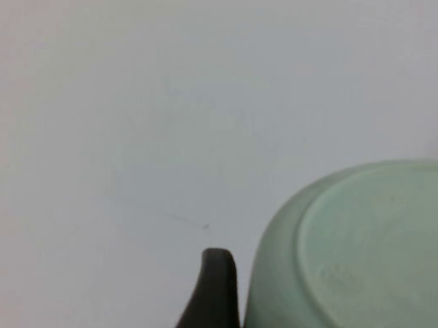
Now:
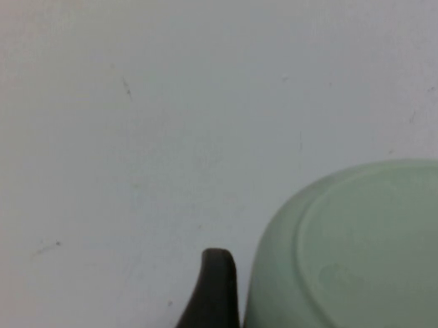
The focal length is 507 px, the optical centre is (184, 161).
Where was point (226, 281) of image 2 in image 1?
on the gripper
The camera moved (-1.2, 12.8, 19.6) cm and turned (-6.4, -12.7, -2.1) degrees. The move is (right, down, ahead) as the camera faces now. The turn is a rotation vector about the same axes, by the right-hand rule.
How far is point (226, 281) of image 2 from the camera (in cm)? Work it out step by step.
In image 1: it moves with the camera, so can't triangulate
Depth ≈ 9.6 cm
